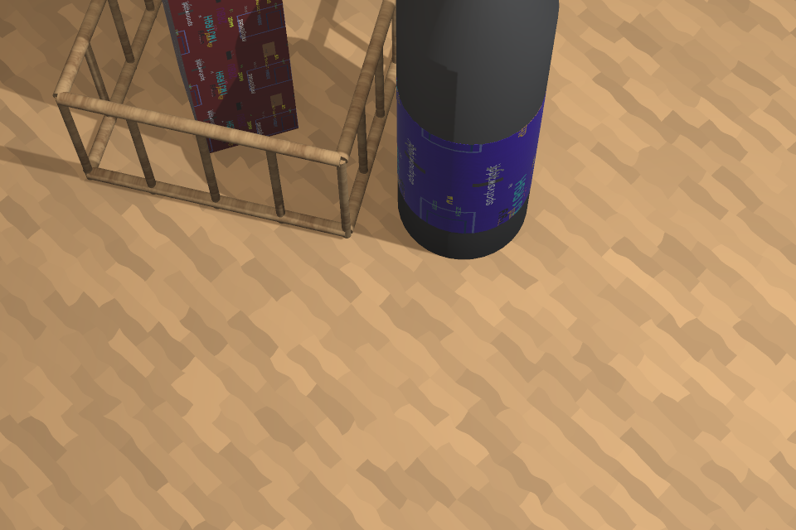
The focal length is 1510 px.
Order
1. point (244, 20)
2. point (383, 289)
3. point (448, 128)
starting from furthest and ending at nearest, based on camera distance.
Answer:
1. point (383, 289)
2. point (244, 20)
3. point (448, 128)

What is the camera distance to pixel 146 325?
98.7 cm

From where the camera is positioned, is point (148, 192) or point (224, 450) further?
point (148, 192)

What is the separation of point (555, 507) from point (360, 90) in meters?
0.285

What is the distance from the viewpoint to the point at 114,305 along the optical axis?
3.257 ft

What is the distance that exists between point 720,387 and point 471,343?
0.530 feet

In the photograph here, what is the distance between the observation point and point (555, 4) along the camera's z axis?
807 millimetres

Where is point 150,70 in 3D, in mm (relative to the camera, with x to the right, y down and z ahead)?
(-175, -138, 1069)

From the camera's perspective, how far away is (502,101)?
0.826 meters

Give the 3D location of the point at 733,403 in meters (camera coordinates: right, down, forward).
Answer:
(0.214, 0.088, 0.962)

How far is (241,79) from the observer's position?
97.1 cm

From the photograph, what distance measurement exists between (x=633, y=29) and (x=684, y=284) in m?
0.201

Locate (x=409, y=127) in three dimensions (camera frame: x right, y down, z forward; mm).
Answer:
(7, -80, 886)

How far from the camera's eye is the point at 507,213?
3.159ft

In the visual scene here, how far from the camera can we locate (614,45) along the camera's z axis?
1076 mm

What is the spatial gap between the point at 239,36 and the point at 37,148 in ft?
0.654

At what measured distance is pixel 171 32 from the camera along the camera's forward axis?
3.269 feet

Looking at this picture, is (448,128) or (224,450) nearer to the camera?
(448,128)

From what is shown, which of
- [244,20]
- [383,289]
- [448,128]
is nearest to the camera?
[448,128]

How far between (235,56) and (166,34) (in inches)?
6.07

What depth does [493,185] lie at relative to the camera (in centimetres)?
91.5

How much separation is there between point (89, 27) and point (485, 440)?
36.2cm

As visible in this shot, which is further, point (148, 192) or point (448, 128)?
point (148, 192)
